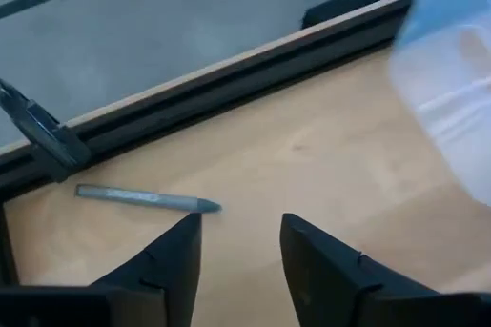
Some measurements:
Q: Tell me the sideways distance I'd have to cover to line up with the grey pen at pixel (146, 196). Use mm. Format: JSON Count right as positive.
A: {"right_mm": -53}
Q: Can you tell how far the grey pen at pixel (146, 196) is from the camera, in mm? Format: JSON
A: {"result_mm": 189}
